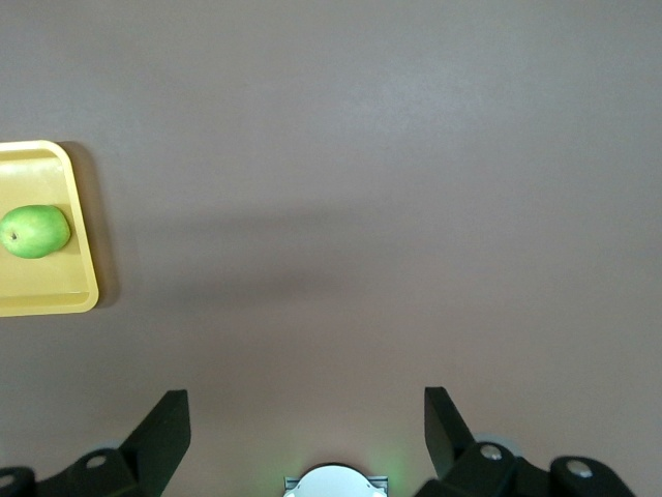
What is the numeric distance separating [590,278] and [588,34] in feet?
1.13

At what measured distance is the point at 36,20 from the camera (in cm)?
55.4

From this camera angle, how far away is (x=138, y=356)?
679mm

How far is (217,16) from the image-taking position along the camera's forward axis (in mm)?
543

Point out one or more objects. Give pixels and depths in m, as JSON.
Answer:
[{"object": "apple", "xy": [34, 230], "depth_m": 0.557}, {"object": "tray", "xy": [47, 296], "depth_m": 0.649}]

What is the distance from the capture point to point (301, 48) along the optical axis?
0.55 meters

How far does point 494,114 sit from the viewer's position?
0.56m

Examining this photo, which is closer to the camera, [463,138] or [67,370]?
[463,138]

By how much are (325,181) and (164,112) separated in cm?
25.3

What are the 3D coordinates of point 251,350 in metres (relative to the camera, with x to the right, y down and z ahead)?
(-0.136, 0.167, 0.666)

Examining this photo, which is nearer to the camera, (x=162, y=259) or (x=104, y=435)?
(x=162, y=259)

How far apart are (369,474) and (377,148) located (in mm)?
569

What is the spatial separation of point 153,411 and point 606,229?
65.9 cm

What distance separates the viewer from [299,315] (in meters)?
0.65

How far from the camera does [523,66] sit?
1.776ft

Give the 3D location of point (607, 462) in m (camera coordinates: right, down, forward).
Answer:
(0.476, 0.368, 0.689)

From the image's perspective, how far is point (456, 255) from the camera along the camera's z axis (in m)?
0.61
